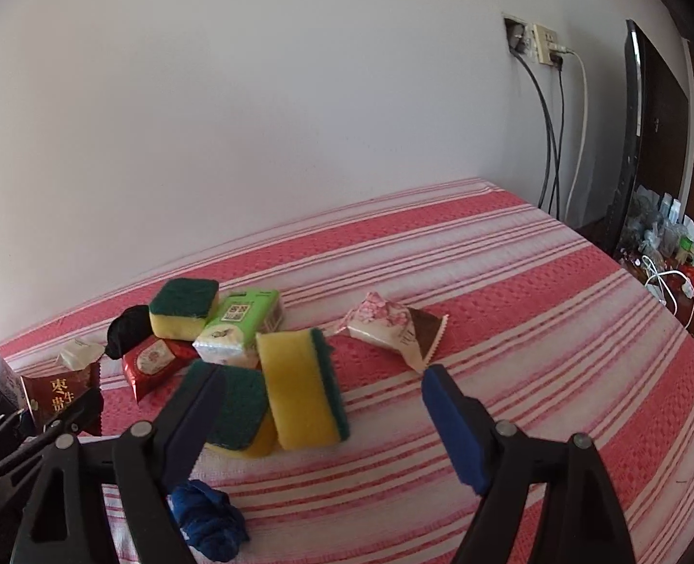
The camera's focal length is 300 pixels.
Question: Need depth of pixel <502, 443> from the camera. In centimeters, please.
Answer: about 6.3cm

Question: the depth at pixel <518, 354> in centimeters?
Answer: about 18.6cm

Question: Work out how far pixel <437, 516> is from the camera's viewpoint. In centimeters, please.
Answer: about 11.4cm

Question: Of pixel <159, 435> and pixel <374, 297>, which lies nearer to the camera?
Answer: pixel <159, 435>

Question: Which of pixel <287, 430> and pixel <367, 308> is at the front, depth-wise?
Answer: pixel <287, 430>

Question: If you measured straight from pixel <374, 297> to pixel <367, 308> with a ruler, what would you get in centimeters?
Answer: about 1.4cm

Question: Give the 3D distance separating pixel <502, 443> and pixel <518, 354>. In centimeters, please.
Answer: about 14.9cm

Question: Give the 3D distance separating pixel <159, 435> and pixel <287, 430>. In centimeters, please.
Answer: about 5.9cm

